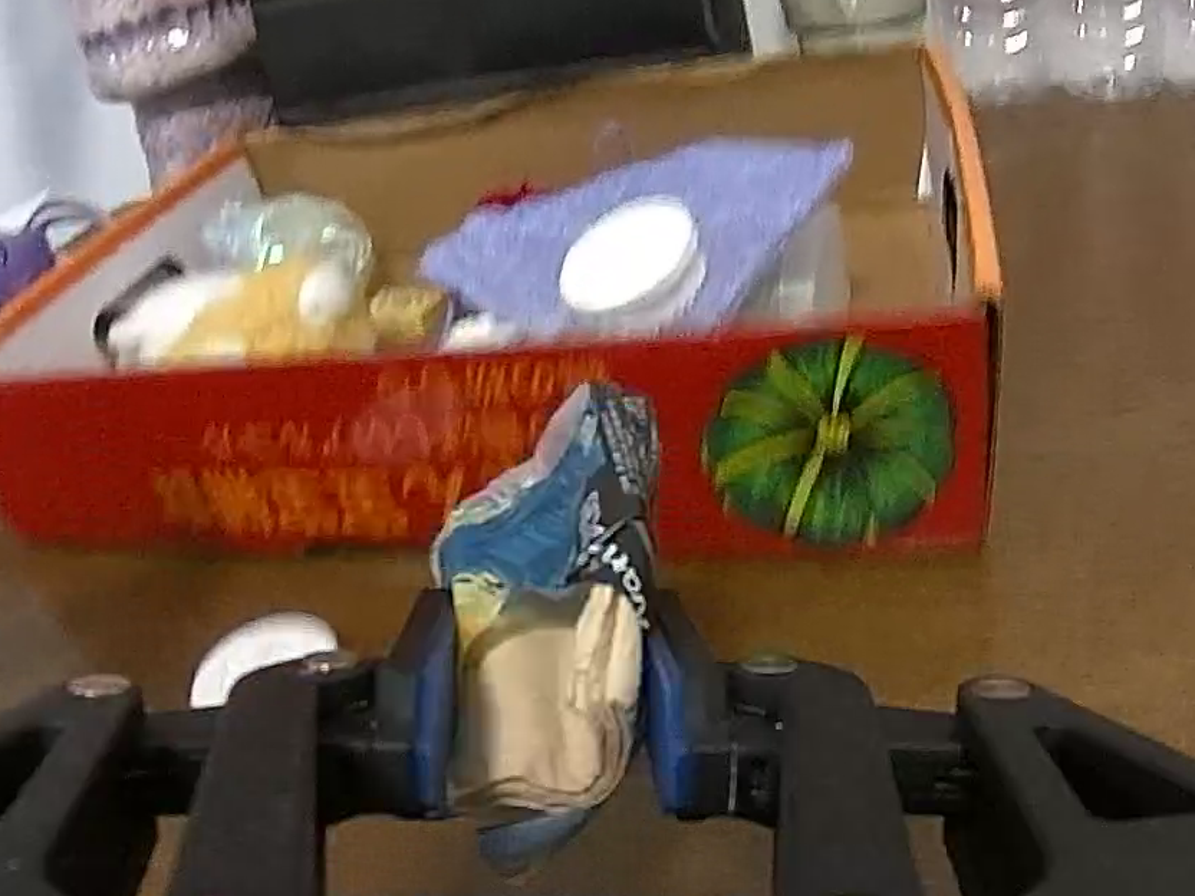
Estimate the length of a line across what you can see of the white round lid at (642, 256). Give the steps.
Physical span ≈ 4.0 cm
Endpoints: (562, 265), (699, 250)
Span in the image = √((699 − 562)² + (265 − 250)²) = 138 px
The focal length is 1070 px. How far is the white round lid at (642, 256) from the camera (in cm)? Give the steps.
Depth = focal length × physical span / span in the image = 1070 × 4.0 / 138 = 31.0 cm
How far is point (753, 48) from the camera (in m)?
0.594
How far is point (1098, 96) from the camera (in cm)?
51.1
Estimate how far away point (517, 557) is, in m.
0.135
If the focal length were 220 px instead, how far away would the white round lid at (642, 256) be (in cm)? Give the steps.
Depth = focal length × physical span / span in the image = 220 × 4.0 / 138 = 6.4 cm
